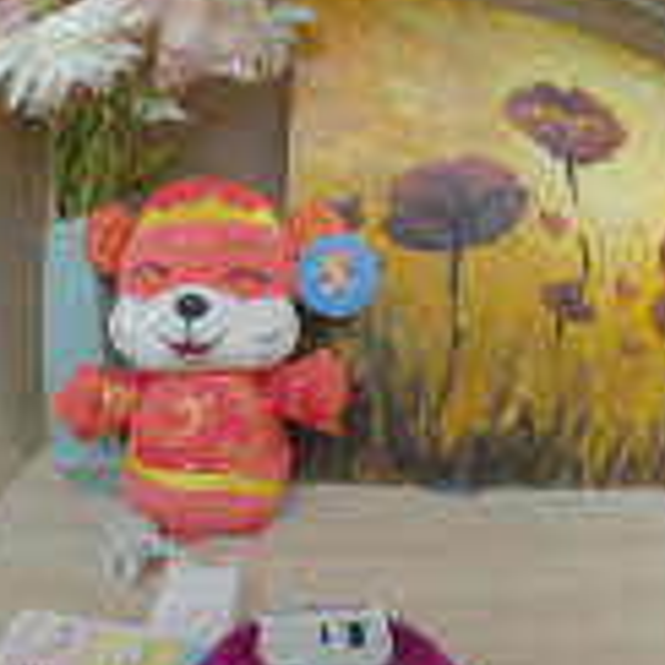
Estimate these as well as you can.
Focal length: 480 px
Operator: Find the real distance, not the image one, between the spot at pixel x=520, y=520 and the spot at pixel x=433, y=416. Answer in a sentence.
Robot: The distance is about 10.3 cm.
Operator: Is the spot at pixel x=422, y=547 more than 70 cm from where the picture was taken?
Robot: no
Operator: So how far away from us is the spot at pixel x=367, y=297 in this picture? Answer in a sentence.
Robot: Its depth is about 30.8 cm.
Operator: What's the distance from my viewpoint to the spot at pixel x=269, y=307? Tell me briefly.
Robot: Depth: 26.6 cm.
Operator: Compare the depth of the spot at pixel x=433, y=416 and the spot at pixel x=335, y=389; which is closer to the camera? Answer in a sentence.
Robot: The closer one is the spot at pixel x=335, y=389.
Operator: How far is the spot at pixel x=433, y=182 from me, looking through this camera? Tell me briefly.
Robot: Somewhere near 32.1 cm.
